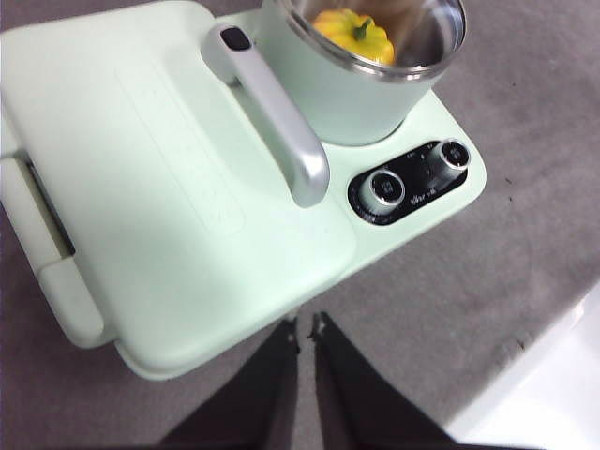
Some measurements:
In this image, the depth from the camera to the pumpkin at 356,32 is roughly 350 millimetres.
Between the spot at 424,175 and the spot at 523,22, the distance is 418 millimetres.
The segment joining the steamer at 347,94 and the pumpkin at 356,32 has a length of 77 millimetres.
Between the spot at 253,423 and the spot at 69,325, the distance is 206 millimetres.
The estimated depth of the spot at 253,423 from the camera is 72 millimetres.
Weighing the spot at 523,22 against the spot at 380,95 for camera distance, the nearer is the spot at 380,95.
